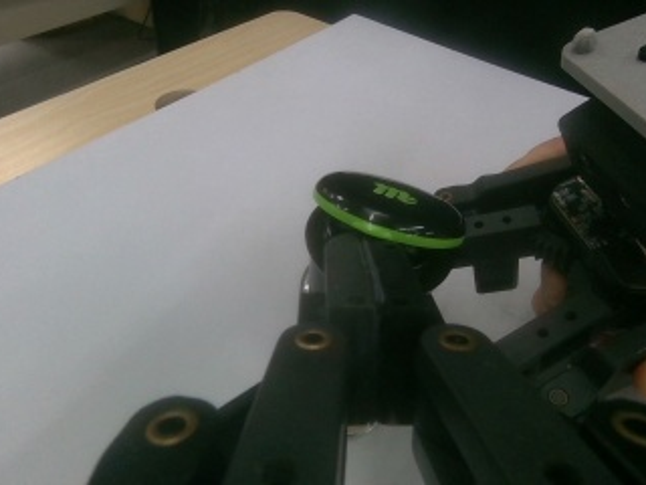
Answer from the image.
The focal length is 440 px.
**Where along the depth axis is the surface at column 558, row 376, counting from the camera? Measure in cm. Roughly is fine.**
12 cm

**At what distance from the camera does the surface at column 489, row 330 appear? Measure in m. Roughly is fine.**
0.23 m

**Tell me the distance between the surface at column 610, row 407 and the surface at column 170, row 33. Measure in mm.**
1458 mm

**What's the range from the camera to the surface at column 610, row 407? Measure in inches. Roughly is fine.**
2 in

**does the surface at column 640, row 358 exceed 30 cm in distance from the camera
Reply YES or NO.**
NO

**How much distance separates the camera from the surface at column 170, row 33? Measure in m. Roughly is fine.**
1.27 m

